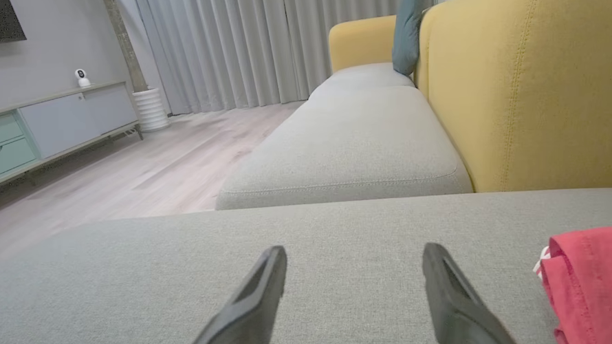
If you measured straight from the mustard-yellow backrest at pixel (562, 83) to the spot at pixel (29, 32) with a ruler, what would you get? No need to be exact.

3.4 m

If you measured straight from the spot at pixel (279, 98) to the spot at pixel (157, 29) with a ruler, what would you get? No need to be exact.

1.4 m

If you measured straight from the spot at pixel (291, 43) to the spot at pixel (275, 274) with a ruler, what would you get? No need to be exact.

3.9 m

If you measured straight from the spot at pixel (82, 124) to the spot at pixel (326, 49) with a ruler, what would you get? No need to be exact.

2.3 m

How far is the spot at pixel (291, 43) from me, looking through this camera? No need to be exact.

3.8 m

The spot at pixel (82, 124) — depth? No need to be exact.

2.7 m

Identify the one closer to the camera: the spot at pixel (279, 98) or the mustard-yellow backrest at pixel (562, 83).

the mustard-yellow backrest at pixel (562, 83)

